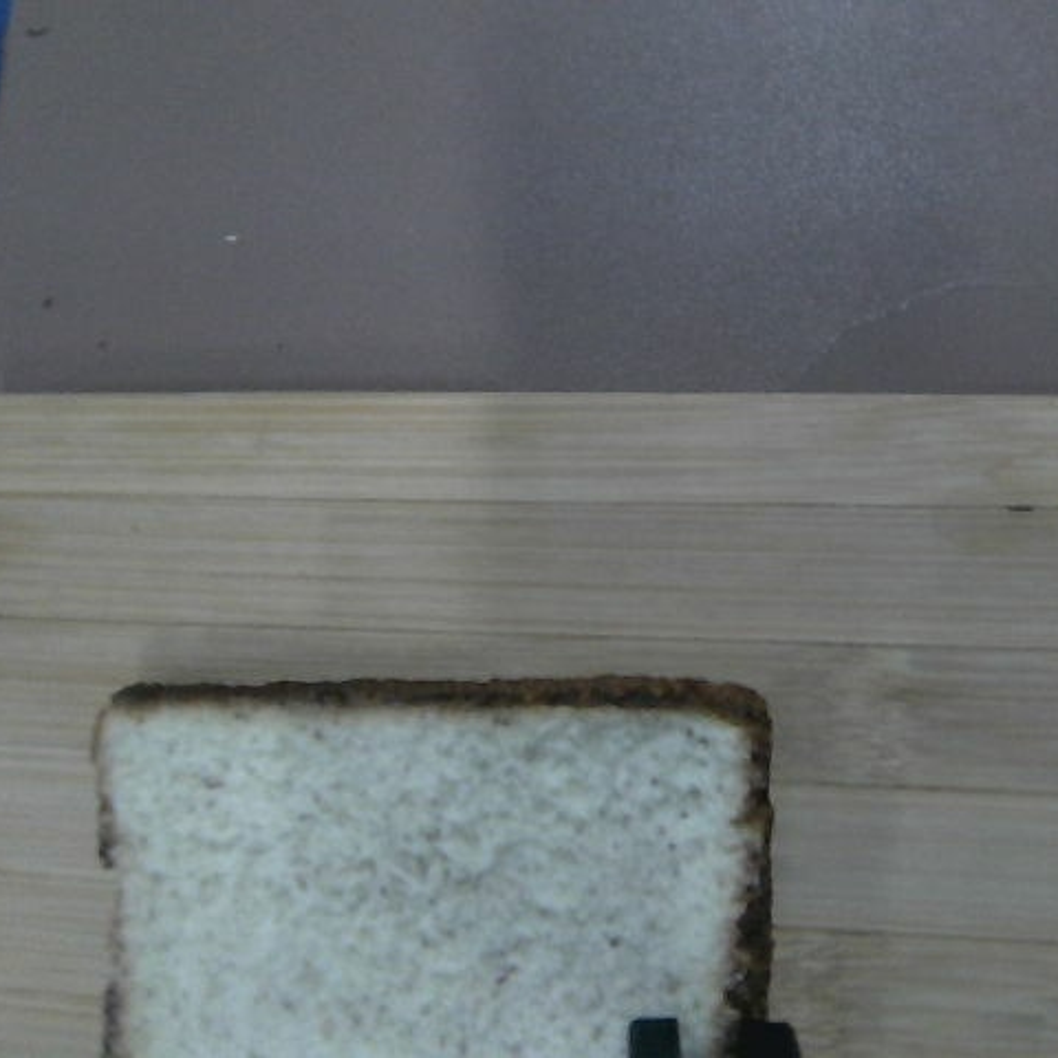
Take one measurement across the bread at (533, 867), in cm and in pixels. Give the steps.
True span ~ 10.3 cm
Edges: (113, 867), (768, 867)
Span in pixels = 768 - 113 = 655 px
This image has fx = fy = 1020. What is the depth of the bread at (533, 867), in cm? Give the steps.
Depth = focal length * true span / span in pixels = 1020 * 10.3 / 655 = 16.0 cm
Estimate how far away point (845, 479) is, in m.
0.171
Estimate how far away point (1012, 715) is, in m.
0.163
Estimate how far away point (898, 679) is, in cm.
16.5
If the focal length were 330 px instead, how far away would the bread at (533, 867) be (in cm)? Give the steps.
Depth = focal length * true span / span in pixels = 330 * 10.3 / 655 = 5.2 cm
